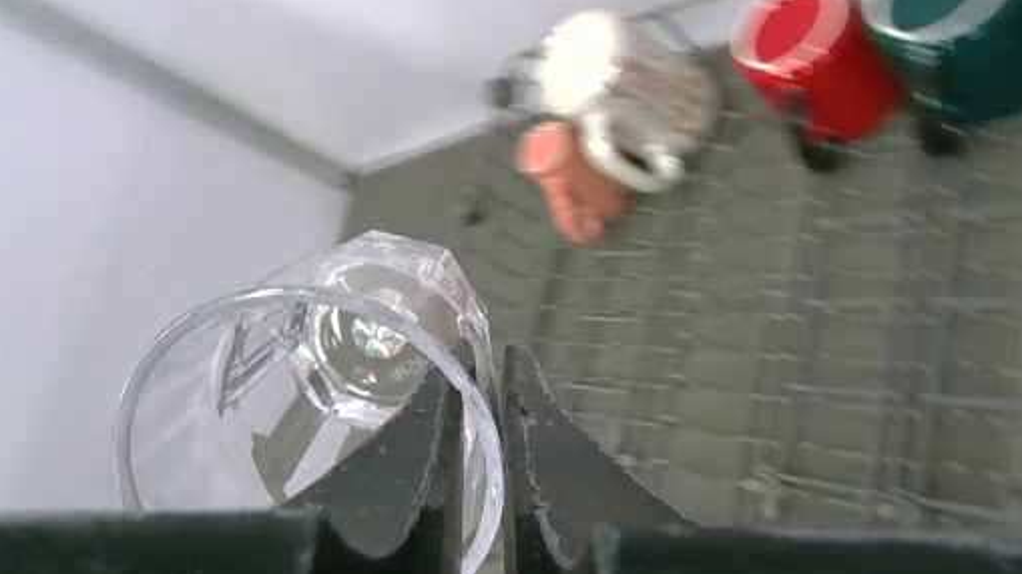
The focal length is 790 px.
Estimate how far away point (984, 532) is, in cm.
40.6
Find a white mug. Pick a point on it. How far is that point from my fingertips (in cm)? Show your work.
Where the fingertips would meet: pixel (487, 362), depth ≈ 14.9 cm
White mug: pixel (639, 99), depth ≈ 59.3 cm
Forward = object depth - fingertip depth = 59.3 - 14.9 = 44.4 cm
Right of the fingertips ≈ 10.3 cm
Down from the fingertips ≈ -13.8 cm
Straight-line distance = √(forward² + right² + down²) = √(44.4² + 10.3² + (-13.8)²) = 47.6 cm
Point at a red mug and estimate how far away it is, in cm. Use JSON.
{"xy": [804, 49], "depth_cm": 50.1}
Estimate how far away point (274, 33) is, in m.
0.834
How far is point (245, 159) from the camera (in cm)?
102.1
